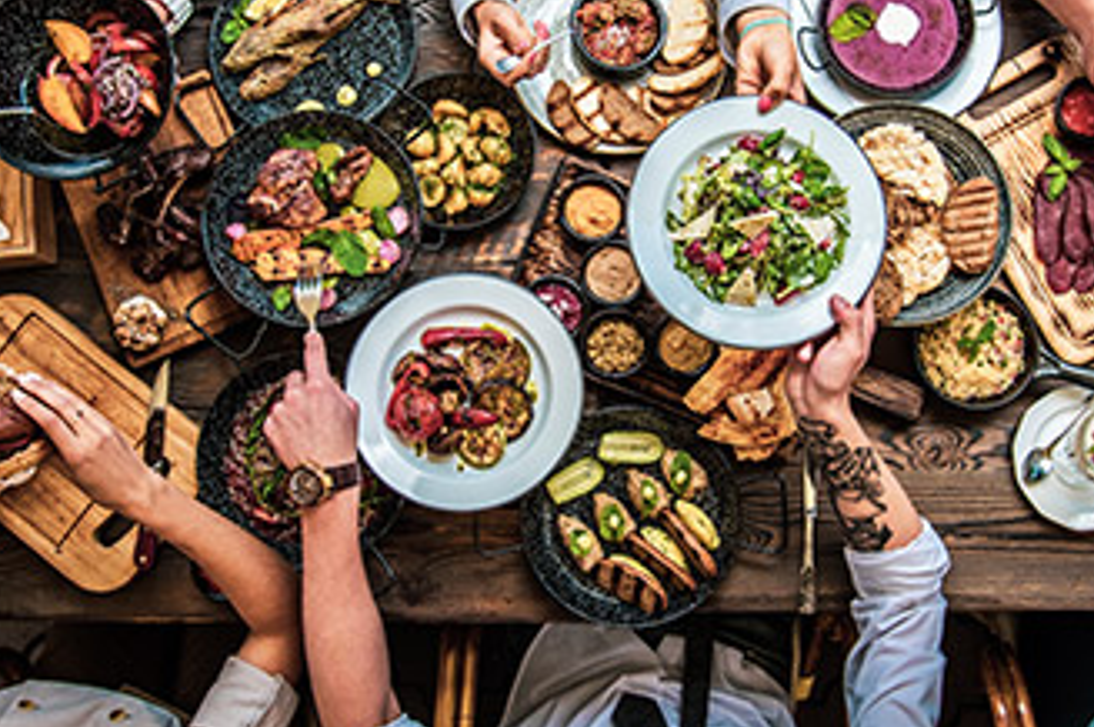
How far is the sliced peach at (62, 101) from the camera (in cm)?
198.2
